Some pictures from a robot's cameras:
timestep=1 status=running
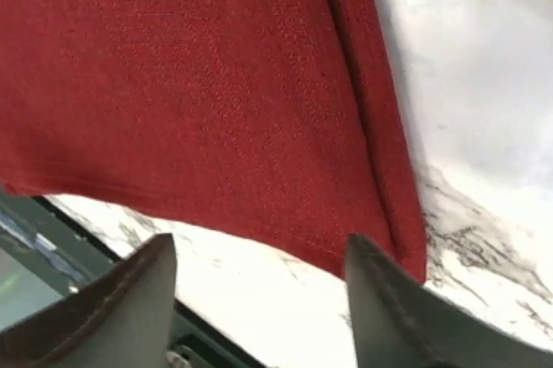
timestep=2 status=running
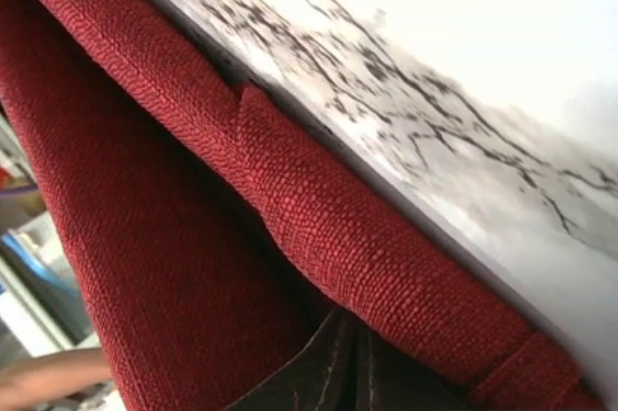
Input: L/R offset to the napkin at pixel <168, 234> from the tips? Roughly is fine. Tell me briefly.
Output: Should be 42 mm to the left.
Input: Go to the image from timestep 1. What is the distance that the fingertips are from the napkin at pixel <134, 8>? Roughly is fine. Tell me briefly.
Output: About 91 mm from the napkin at pixel <134, 8>.
